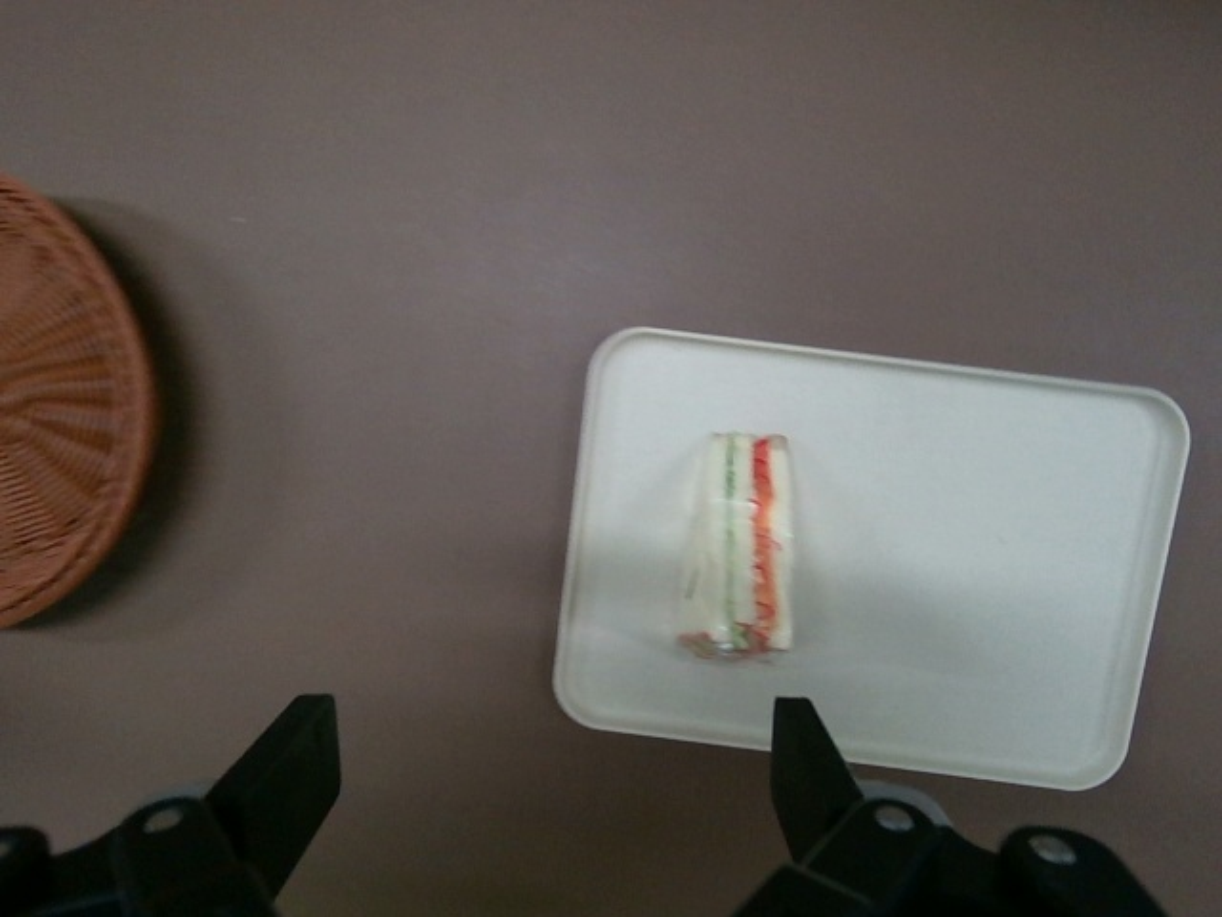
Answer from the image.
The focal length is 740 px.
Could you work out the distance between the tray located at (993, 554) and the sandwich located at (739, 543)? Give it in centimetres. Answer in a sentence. The vector from the tray located at (993, 554) to the sandwich located at (739, 543) has a length of 17.1 centimetres.
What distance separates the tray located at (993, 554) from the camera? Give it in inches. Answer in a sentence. The camera sees the tray located at (993, 554) at a depth of 18.7 inches.
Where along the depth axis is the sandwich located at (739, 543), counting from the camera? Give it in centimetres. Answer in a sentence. In this image, the depth of the sandwich located at (739, 543) is roughly 44.7 centimetres.
